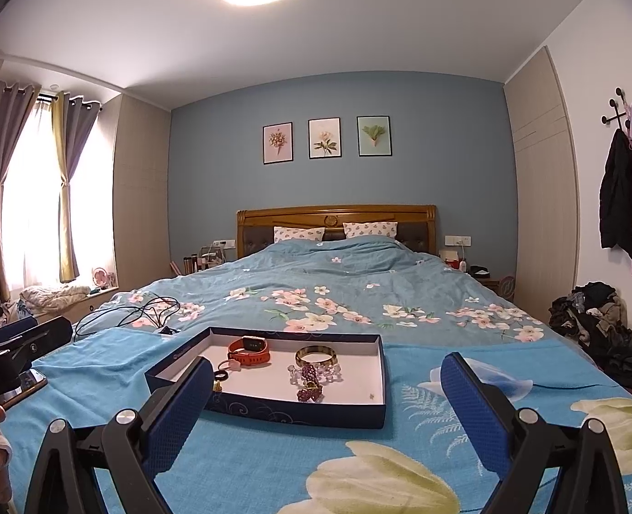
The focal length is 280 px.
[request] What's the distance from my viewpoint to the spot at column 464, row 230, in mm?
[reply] The camera is 2289 mm from the spot at column 464, row 230.
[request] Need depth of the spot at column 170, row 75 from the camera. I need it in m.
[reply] Roughly 1.97 m.
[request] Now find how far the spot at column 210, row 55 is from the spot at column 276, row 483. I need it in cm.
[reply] Best guess: 268 cm.
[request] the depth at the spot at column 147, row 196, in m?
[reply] Depth: 2.52 m.
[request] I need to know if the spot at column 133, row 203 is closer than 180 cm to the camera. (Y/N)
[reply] N.
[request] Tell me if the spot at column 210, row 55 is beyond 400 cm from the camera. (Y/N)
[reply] N.
